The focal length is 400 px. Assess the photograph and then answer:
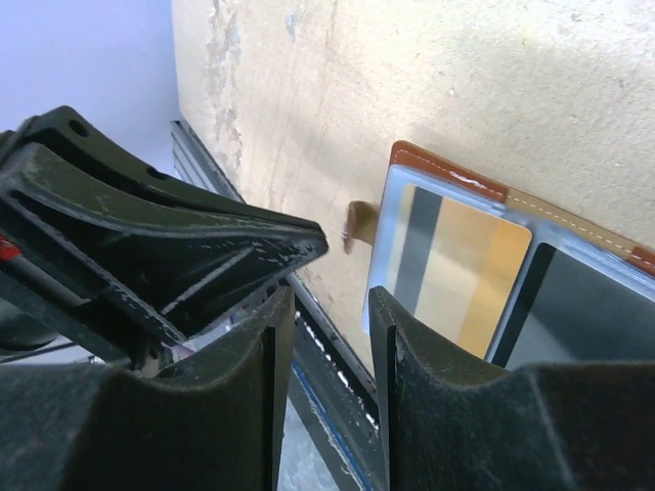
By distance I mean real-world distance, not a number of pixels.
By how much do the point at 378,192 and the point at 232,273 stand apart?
89mm

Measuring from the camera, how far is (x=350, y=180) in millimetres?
240

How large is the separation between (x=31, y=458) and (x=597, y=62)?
149mm

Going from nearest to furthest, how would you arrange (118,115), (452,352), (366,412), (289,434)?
(452,352)
(366,412)
(289,434)
(118,115)

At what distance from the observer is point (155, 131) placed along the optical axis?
0.609 m

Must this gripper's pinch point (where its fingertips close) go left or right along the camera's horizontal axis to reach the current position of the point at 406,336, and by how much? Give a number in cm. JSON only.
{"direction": "right", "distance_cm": 1.8}

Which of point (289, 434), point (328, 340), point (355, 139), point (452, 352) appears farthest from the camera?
point (289, 434)

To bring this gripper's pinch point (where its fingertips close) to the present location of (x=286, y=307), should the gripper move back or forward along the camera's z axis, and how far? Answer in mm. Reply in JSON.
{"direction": "back", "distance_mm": 29}

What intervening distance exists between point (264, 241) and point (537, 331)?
11.3cm

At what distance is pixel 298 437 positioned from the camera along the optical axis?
0.402 metres

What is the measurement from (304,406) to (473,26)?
32.4 cm

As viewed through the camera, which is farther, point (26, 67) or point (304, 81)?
point (26, 67)

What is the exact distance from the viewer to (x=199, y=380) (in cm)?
6.5

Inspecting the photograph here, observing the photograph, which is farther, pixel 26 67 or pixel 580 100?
pixel 26 67

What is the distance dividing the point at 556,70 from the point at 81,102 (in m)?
0.595

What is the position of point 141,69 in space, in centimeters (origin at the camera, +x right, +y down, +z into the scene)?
(-26.6, -25.1, 54.8)

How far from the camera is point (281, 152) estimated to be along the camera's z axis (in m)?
0.314

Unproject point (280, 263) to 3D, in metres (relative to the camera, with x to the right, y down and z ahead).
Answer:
(-0.025, 0.006, 0.189)

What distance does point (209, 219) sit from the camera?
165 millimetres

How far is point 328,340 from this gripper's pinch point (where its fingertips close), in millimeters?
174

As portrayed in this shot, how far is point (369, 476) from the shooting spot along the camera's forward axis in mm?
291

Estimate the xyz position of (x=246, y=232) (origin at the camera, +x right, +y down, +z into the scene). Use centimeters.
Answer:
(-3.7, -0.8, 17.1)

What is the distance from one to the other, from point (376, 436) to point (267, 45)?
0.291 metres

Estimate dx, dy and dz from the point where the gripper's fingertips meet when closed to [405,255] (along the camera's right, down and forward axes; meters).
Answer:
(0.032, -0.014, 0.023)

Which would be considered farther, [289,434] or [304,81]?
[289,434]

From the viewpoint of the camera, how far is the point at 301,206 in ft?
1.002

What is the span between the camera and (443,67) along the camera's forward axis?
163 millimetres
